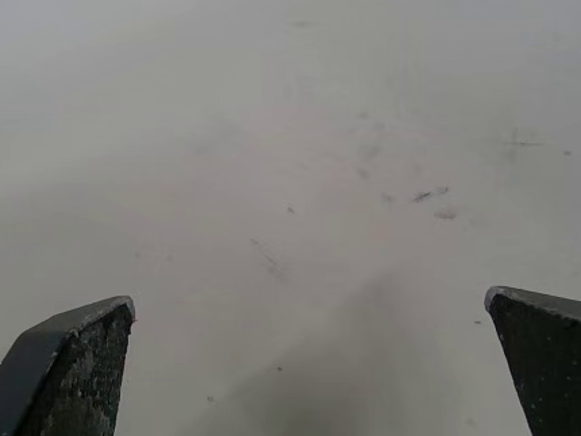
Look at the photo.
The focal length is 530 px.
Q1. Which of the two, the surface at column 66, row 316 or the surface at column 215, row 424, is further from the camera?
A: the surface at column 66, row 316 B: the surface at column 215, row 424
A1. B

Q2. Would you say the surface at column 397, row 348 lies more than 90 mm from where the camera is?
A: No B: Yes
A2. B

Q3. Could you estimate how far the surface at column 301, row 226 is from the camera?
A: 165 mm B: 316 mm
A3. A

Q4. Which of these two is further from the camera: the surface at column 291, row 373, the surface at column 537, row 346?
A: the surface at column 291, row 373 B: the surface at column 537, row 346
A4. A

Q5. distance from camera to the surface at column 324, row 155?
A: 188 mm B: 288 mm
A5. A

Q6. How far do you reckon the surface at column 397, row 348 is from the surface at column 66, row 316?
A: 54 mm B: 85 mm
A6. B

